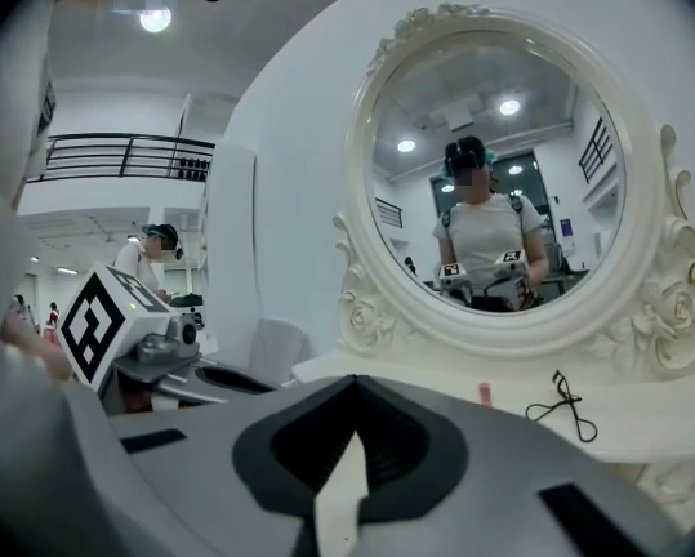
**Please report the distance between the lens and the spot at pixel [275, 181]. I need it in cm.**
81.5 cm

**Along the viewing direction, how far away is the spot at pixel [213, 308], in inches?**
33.6 in

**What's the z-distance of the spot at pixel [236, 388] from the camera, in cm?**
11.8 cm

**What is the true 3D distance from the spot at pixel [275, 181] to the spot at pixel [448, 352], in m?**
0.923 m

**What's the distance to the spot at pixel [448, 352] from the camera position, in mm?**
270 mm

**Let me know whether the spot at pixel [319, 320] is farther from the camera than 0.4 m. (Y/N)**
Y

